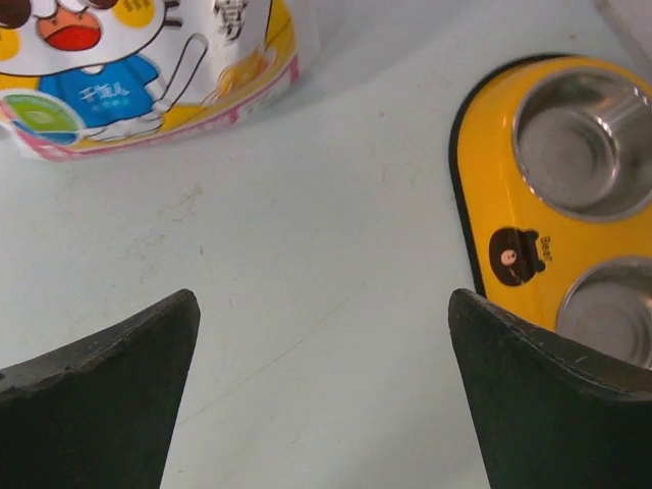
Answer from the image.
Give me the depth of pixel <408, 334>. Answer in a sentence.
It's 39.7 cm away.

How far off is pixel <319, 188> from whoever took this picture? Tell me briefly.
Approximately 41.0 cm.

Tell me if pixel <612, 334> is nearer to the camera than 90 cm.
Yes.

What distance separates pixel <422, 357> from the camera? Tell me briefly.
Maybe 39.5 cm.

